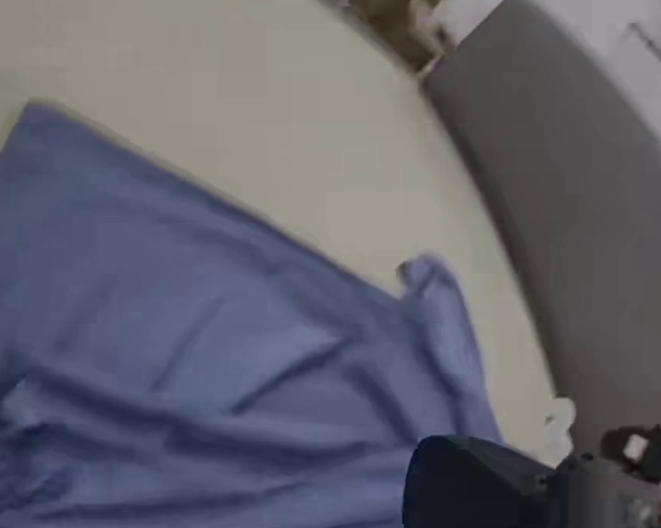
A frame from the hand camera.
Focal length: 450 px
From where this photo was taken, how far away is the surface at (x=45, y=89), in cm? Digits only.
29.0
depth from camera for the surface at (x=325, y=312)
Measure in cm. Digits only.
41.7
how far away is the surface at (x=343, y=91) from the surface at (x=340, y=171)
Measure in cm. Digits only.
29.8
